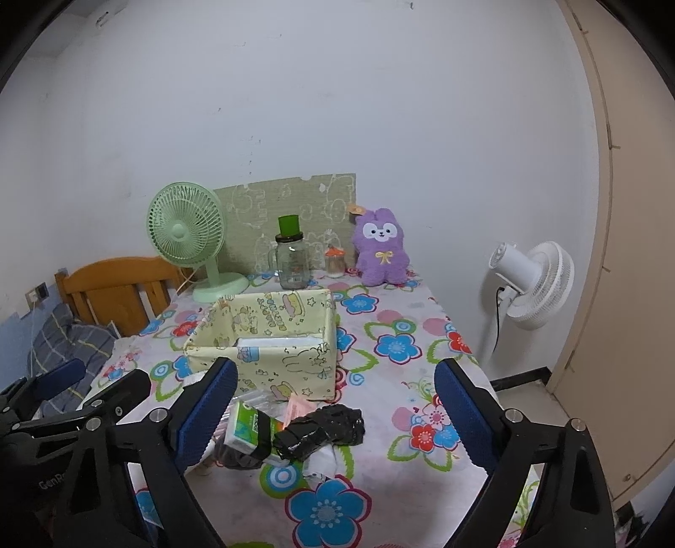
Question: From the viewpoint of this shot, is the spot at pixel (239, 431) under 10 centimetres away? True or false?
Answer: false

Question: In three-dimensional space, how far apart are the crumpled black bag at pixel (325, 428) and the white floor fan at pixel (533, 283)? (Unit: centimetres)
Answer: 70.3 centimetres

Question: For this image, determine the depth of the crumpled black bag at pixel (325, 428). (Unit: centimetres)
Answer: 23.6 centimetres from the camera.

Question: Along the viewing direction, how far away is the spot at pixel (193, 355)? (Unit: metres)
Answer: I'd estimate 0.286 metres.

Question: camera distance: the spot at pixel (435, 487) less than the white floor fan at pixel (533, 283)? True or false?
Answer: true

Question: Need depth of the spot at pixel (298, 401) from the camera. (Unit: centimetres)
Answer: Roughly 30.7 centimetres from the viewpoint.

